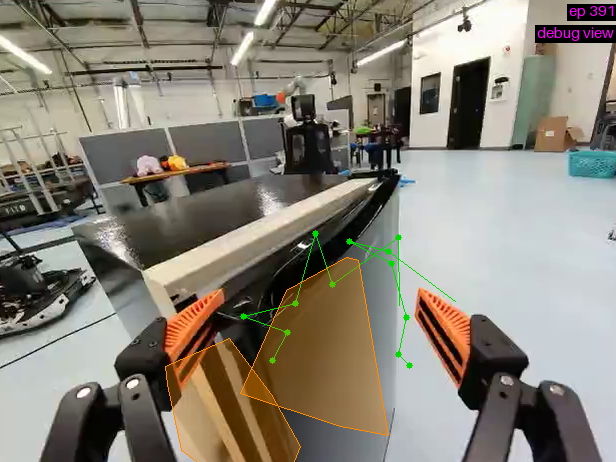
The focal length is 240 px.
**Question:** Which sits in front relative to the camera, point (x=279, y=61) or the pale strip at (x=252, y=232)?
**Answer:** The pale strip at (x=252, y=232)

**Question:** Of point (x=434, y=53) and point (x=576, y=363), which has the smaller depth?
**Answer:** Point (x=576, y=363)

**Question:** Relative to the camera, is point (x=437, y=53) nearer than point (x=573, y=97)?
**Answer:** No

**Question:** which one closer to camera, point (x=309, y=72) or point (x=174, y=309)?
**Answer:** Point (x=174, y=309)

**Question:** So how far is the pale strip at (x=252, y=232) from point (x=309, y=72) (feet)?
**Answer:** 26.3 ft

